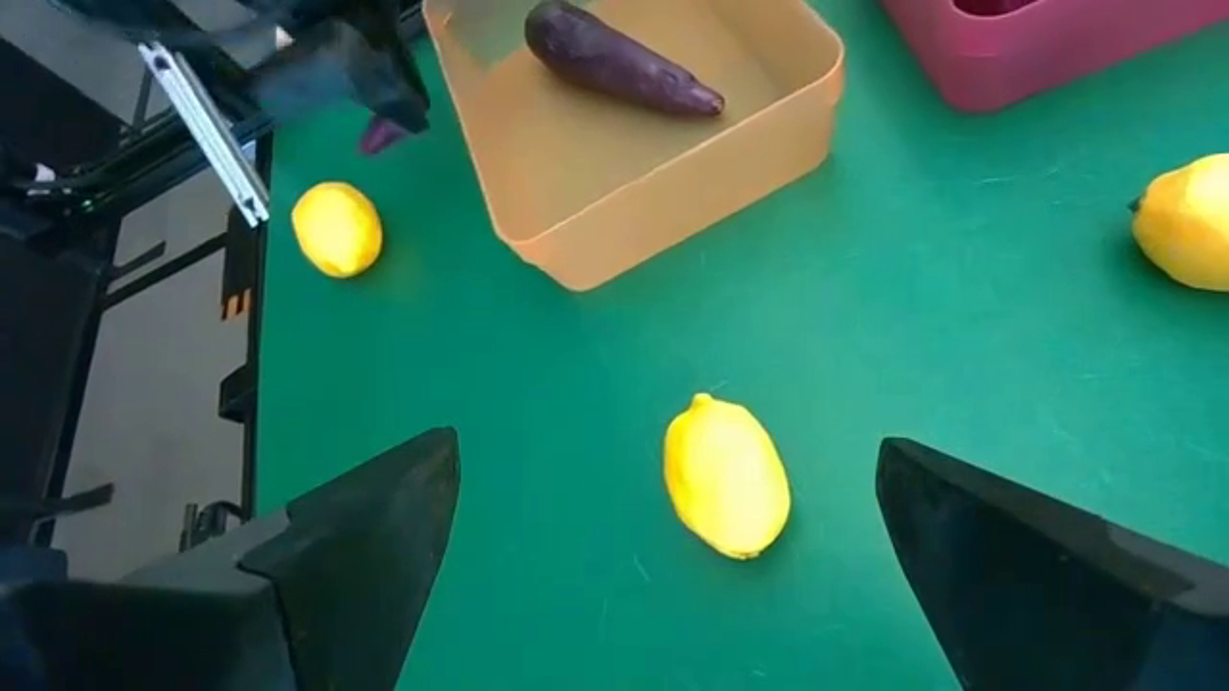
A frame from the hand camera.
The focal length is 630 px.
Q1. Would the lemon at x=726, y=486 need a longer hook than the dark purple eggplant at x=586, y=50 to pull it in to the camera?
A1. no

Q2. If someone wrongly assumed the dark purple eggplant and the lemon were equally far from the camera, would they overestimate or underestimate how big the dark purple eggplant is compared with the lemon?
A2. underestimate

